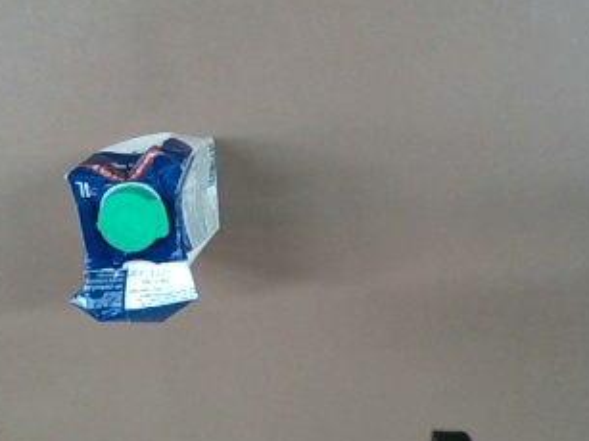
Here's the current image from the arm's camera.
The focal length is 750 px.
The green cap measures 34 mm across.
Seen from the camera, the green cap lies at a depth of 361 mm.
